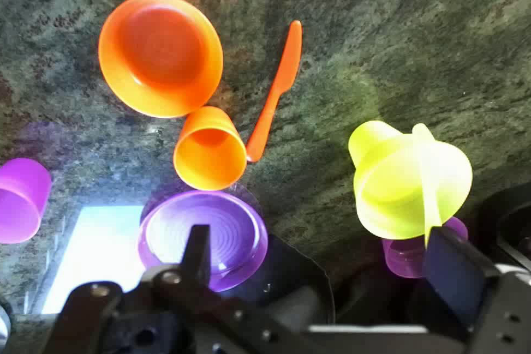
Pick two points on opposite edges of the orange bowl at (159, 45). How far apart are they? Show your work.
Physical size ≈ 12.1 cm
Opposite edges: (99, 58), (222, 58)
Apparent size = 222 - 99 = 123 px
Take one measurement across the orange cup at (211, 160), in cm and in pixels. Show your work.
Physical size ≈ 8.8 cm
Opposite edges: (187, 117), (226, 187)
Apparent size = √((226 - 187)² + (187 - 117)²) = 80 px
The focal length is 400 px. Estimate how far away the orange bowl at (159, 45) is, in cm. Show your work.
Depth = focal length · physical size / apparent size = 400 · 12.1 / 123 = 39.3 cm
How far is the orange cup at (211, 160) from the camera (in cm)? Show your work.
Depth = focal length · physical size / apparent size = 400 · 8.8 / 80 = 44.0 cm
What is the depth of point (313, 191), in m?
0.560
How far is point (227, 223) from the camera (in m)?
0.568
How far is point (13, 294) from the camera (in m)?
0.612
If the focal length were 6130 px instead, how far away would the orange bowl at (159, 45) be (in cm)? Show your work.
Depth = focal length · physical size / apparent size = 6130 · 12.1 / 123 = 603.0 cm
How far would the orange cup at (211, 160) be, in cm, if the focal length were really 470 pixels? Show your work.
Depth = focal length · physical size / apparent size = 470 · 8.8 / 80 = 51.7 cm
